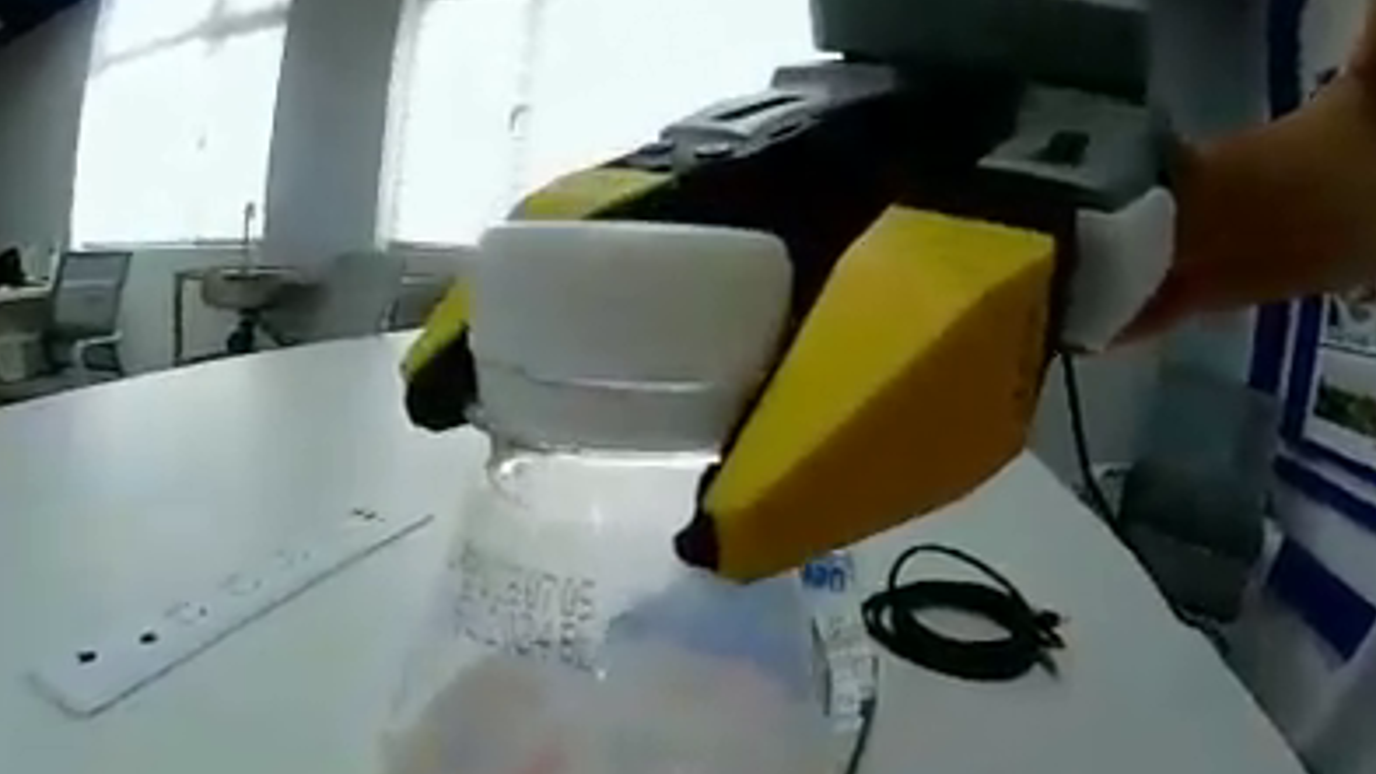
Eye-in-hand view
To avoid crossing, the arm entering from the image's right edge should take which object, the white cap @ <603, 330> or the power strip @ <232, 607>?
the white cap
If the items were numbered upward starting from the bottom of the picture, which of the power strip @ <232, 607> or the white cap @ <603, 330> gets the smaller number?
the power strip
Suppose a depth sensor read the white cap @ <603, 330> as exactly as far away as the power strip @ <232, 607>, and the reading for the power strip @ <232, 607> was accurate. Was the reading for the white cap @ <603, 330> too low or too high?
too high
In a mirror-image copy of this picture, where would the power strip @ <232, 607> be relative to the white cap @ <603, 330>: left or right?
right
